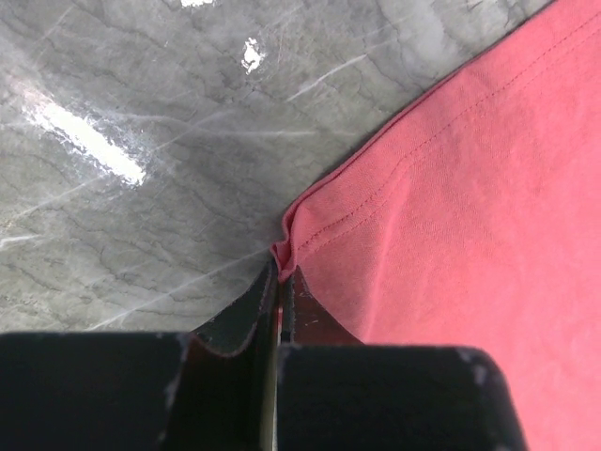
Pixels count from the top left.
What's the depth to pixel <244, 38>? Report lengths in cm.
Approx. 11.5 centimeters
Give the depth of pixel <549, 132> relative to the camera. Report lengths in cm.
Approx. 15.5 centimeters
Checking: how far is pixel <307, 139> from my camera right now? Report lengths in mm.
Approx. 133 millimeters
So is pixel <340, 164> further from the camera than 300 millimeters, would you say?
No
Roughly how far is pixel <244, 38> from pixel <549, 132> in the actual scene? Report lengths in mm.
Approx. 132 millimeters
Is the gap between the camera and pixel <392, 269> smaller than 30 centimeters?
Yes
